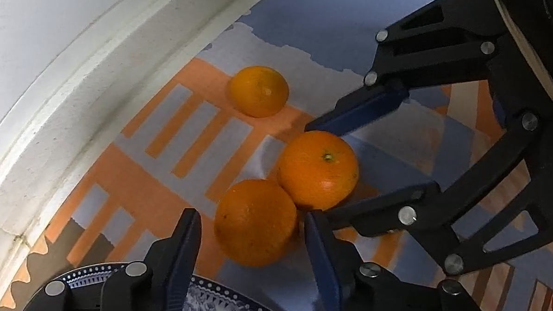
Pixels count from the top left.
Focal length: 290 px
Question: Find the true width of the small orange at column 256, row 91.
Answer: 1.4 inches.

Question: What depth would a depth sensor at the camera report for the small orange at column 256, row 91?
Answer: 6.3 inches.

